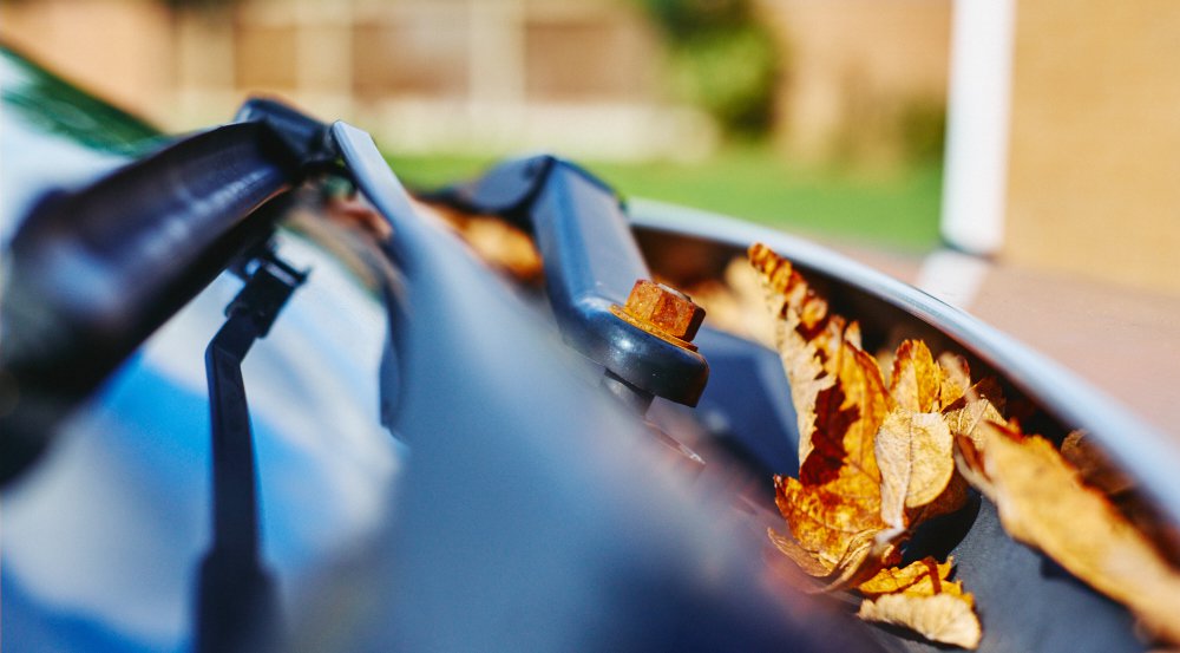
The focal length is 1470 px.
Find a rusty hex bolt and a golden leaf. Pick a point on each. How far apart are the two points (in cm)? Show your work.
Rusty hex bolt: at (664, 309), depth ≈ 36.7 cm
Golden leaf: at (795, 335), depth ≈ 42.5 cm
Offset across the image ≈ 4.1 cm
Depth offset = 42.5 − 36.7 = 5.8 cm
Straight-line distance = √(offset across the image² + depth offset²) = √(4.1² + 5.8²) = 7.1 cm
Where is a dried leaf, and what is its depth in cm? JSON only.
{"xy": [840, 477], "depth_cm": 39.5}
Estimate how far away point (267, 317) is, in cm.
39.3
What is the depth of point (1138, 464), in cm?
29.8
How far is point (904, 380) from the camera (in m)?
0.392
